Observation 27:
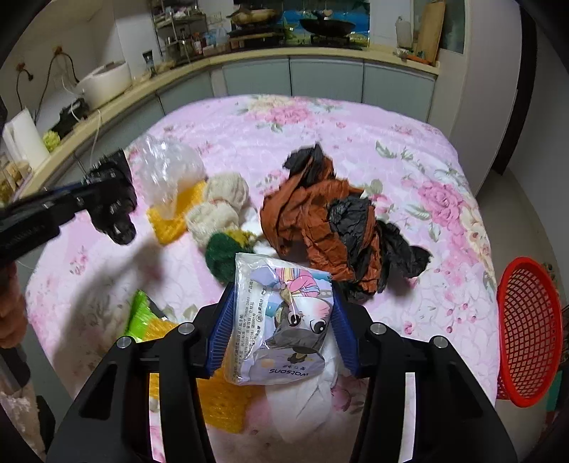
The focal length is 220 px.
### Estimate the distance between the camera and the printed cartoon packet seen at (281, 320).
9.3 centimetres

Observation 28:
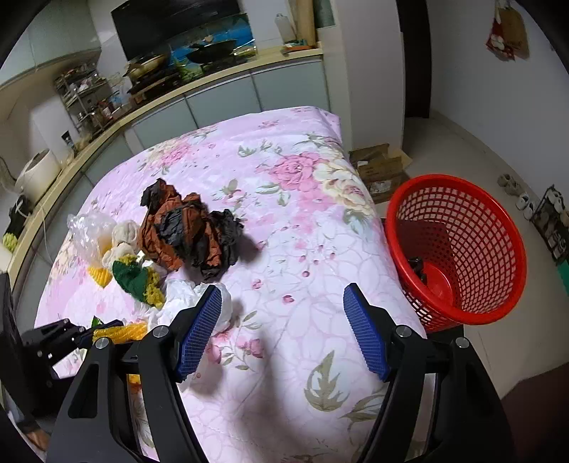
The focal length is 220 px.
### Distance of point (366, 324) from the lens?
8.5 centimetres

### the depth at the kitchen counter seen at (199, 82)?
85.7 centimetres

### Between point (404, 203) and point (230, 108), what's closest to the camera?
point (404, 203)

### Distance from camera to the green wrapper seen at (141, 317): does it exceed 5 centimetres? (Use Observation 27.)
yes

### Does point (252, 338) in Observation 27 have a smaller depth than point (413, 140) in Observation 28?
yes

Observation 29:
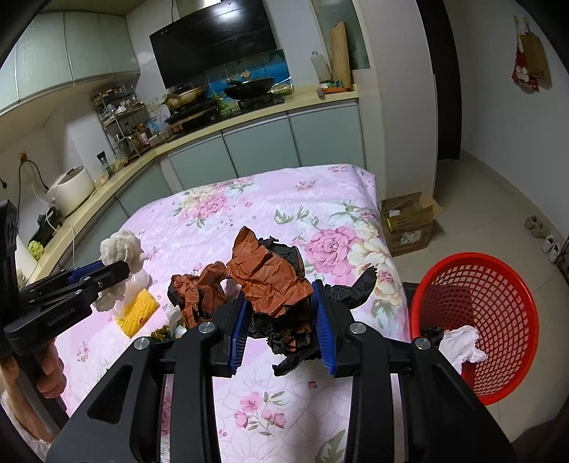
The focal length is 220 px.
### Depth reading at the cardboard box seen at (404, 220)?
92.0 centimetres

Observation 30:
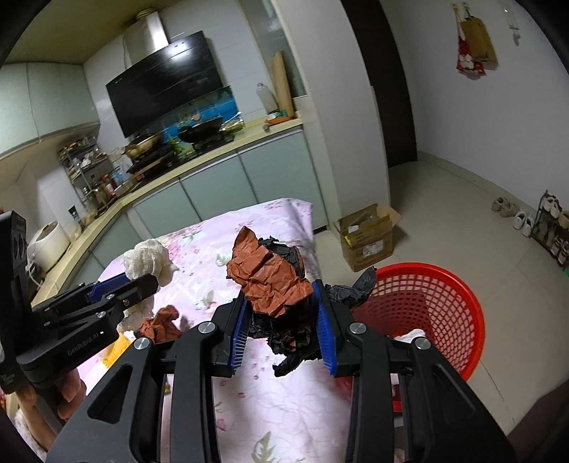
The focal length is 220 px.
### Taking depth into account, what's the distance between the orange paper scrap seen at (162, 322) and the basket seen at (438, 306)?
41.1 centimetres

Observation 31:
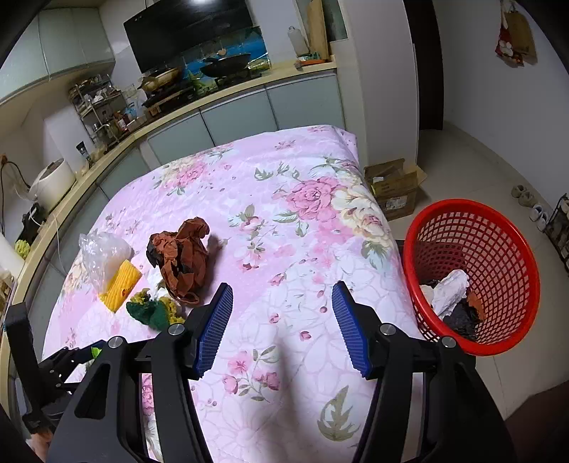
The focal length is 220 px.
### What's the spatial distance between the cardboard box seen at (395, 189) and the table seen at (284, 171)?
81.7 centimetres

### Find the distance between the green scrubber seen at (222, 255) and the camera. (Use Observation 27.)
14.2 centimetres

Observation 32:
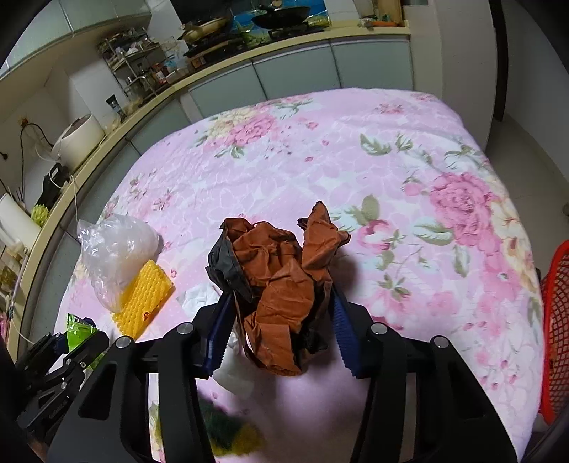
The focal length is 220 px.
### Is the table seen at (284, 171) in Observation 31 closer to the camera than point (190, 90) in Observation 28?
yes

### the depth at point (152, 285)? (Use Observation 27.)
17.6 centimetres

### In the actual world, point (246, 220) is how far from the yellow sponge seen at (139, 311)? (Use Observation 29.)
24.2 centimetres

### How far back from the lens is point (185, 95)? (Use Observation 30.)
121.3 centimetres

